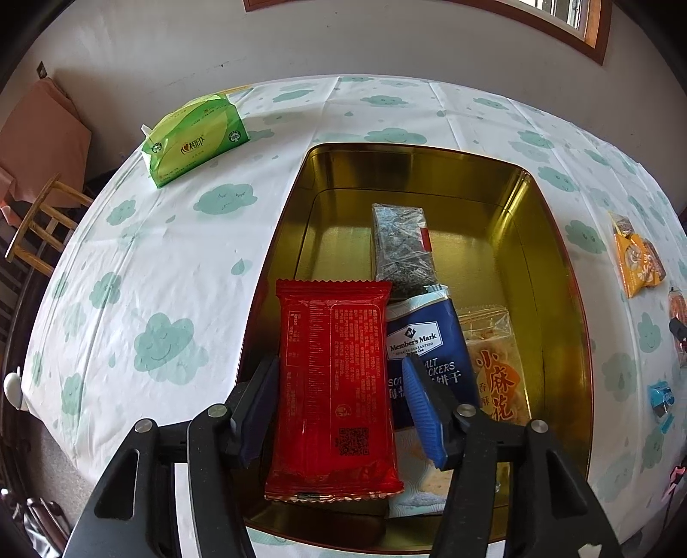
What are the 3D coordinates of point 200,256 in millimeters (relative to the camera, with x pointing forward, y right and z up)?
(199, -119, 30)

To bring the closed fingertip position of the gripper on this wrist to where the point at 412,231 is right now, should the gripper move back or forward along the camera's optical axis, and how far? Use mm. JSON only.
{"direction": "forward", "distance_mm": 26}

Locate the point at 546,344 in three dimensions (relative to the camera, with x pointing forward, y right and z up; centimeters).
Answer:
(13.5, 13.7, -3.5)

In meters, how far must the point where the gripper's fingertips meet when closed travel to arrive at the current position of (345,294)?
0.034

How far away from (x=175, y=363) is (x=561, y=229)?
0.353 meters

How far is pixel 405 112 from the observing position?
29.0 cm

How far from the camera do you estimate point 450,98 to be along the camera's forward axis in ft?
1.046

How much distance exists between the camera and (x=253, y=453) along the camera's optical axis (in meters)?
0.072

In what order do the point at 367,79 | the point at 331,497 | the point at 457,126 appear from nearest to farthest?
the point at 331,497 < the point at 457,126 < the point at 367,79

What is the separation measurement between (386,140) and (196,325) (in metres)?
0.259

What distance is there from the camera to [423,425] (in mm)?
82

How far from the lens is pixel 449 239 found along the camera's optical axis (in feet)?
0.615

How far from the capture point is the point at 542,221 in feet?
0.463

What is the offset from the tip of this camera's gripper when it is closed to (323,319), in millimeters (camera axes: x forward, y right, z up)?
(-1, -9, 21)

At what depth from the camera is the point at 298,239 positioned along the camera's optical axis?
0.584 ft

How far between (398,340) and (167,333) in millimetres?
167

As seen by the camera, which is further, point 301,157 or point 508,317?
point 301,157

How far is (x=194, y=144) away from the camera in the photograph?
9.45 inches

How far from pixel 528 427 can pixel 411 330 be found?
7.9 centimetres

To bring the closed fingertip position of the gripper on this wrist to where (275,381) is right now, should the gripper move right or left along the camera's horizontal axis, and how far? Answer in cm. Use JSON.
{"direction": "left", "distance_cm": 2.8}

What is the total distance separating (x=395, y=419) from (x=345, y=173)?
0.177 m

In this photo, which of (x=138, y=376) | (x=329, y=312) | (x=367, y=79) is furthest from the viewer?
(x=367, y=79)

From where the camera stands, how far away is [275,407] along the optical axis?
0.104 meters

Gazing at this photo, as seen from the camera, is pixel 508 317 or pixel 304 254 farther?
pixel 304 254

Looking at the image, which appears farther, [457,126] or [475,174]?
[457,126]

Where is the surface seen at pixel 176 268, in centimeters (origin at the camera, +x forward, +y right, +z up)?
(19.7, -14.3, 2.1)

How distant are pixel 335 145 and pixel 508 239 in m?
0.156
